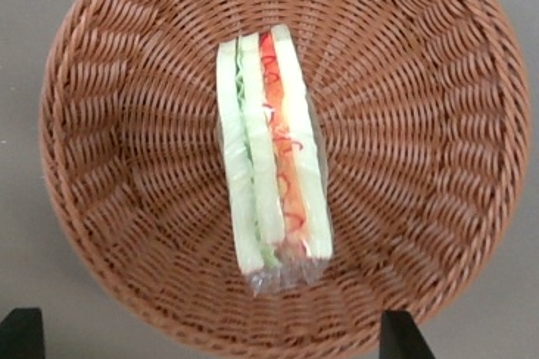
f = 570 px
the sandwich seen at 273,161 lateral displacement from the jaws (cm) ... right 2
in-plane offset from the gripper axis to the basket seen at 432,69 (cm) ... right 13 and up 6
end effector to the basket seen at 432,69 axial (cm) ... 22
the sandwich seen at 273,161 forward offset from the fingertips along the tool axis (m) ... 0.14
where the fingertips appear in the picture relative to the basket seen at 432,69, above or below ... below
